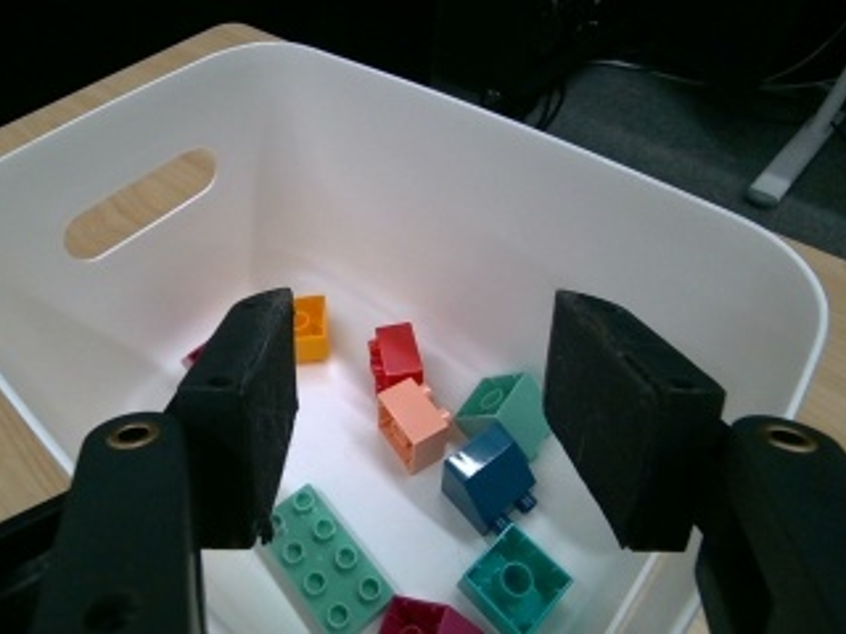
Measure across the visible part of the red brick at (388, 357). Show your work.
Actual size ~ 2.5 cm
Edges: (372, 360), (418, 352)
Apparent size = sqrt((418 - 372)**2 + (360 - 352)**2) = 47 px
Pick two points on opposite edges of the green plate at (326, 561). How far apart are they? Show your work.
Actual size ~ 3.0 cm
Edges: (295, 587), (353, 542)
Apparent size = sqrt((353 - 295)**2 + (587 - 542)**2) = 73 px
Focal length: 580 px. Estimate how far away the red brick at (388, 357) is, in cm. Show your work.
Distance = focal length * actual size / apparent size = 580 * 2.5 / 47 = 30.9 cm
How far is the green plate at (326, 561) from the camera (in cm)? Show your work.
Distance = focal length * actual size / apparent size = 580 * 3.0 / 73 = 23.8 cm
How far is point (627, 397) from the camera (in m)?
0.079
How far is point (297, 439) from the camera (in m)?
0.297
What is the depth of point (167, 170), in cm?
46.2
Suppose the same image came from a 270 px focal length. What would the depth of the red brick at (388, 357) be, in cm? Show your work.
Distance = focal length * actual size / apparent size = 270 * 2.5 / 47 = 14.4 cm
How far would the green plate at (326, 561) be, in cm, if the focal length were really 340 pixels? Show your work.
Distance = focal length * actual size / apparent size = 340 * 3.0 / 73 = 14.0 cm
